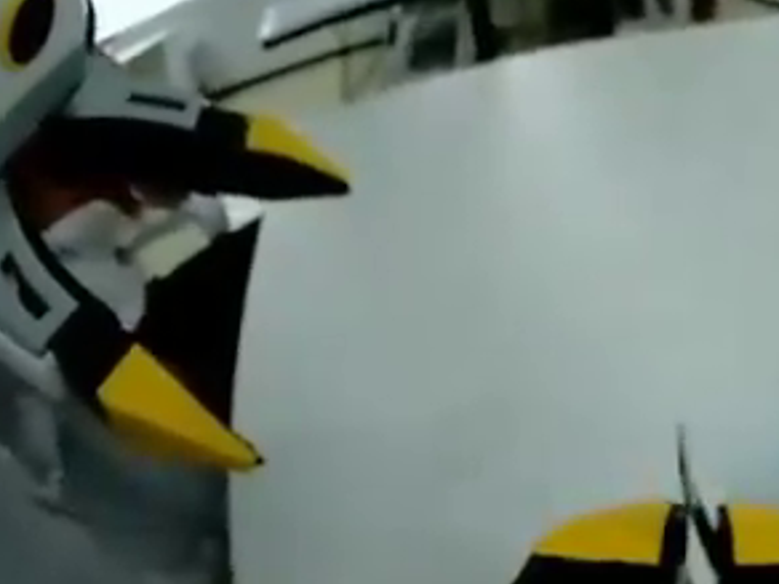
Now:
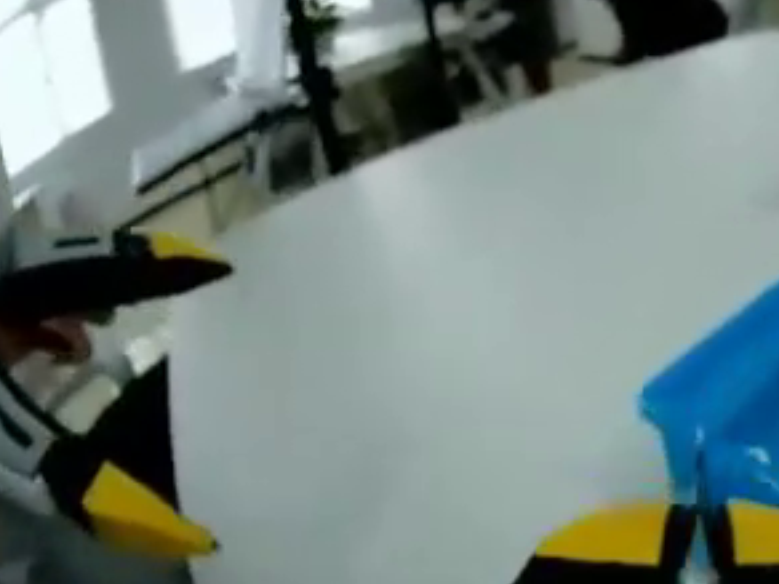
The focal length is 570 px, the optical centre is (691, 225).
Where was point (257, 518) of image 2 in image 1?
[315, 432]
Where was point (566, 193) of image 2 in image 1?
[740, 130]
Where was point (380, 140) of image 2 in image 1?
[530, 37]
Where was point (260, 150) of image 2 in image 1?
[403, 27]
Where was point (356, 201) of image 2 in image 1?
[496, 99]
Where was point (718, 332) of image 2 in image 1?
out of view
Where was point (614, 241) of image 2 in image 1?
out of view
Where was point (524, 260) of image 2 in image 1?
[685, 194]
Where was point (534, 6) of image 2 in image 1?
out of view
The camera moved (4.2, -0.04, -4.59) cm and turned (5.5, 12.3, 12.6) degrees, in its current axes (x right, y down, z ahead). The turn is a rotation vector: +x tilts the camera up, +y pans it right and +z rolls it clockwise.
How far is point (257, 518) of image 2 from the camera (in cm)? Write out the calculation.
Match in image 1: (315, 432)
Lens distortion: too large to triangulate
Estimated depth ≈ 20.6 cm
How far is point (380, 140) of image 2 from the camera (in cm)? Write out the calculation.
Match in image 1: (530, 37)
Lens distortion: too large to triangulate
Estimated depth ≈ 241.7 cm
